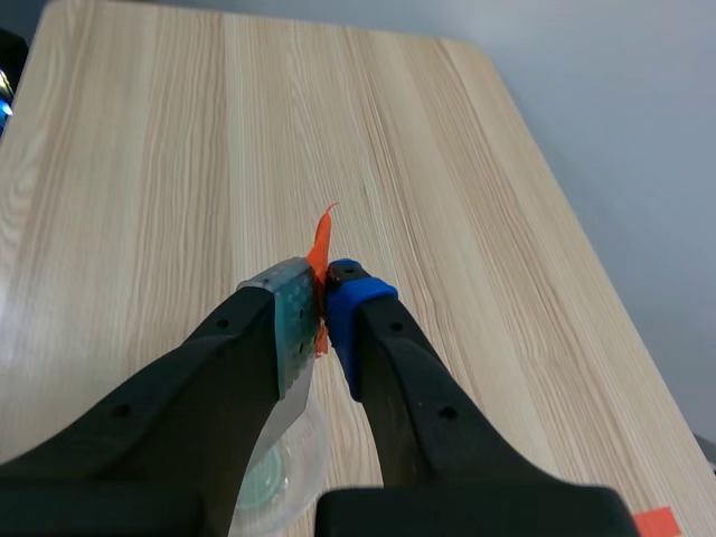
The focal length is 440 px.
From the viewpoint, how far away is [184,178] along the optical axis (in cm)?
42.3

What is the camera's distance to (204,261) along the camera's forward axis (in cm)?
38.1

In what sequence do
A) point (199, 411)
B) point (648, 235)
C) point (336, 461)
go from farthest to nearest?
point (648, 235) > point (336, 461) > point (199, 411)

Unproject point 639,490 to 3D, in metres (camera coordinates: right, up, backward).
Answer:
(0.227, -0.186, -0.358)

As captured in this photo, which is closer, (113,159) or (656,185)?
(113,159)

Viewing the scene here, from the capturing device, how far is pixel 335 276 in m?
0.116

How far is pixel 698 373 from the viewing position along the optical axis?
96.1 centimetres

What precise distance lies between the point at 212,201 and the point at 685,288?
866 mm

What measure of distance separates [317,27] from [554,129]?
1.348 feet

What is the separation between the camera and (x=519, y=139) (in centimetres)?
57.7

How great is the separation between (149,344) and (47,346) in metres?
0.069

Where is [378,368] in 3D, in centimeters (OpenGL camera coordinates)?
(0.3, -2.0, -8.6)

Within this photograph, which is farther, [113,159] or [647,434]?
[113,159]

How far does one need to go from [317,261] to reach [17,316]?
31.6cm

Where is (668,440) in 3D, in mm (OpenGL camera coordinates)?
(274, -157, -389)

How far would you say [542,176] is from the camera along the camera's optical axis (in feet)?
1.796

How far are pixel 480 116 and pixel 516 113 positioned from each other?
0.062 meters

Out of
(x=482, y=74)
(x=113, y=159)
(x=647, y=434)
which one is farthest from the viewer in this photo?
(x=482, y=74)

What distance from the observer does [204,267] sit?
378 millimetres

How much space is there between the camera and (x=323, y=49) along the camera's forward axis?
1.915ft

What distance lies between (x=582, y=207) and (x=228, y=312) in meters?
0.838

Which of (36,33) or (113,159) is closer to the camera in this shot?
(113,159)

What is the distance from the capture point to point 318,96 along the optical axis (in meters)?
0.530
